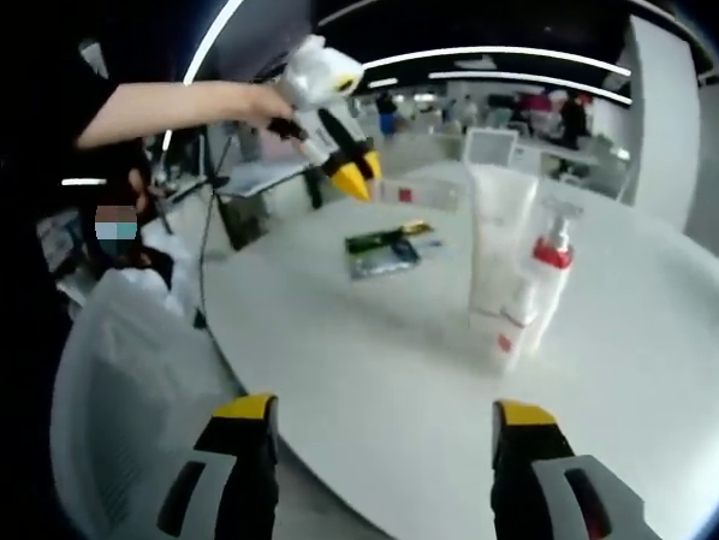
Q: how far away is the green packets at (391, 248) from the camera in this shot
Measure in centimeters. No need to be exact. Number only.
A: 46
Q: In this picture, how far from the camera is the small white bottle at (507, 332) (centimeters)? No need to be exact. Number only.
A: 19
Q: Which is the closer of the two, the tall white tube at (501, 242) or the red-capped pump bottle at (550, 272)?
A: red-capped pump bottle
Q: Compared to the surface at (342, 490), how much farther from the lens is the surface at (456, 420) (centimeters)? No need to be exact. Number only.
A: 4
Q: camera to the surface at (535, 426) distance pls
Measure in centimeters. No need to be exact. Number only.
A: 6
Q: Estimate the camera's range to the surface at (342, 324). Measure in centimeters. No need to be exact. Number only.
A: 32
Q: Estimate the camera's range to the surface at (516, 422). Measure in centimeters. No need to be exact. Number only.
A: 7
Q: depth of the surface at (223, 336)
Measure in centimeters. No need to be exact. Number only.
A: 34
